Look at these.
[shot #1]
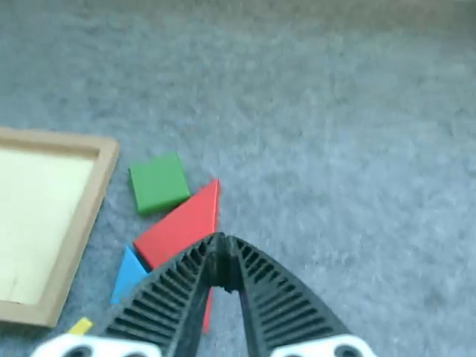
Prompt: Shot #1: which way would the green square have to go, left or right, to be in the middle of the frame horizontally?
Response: right

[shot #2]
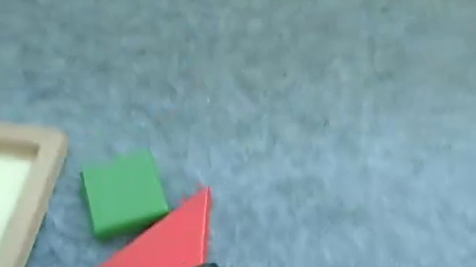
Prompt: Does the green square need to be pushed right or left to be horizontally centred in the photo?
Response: right

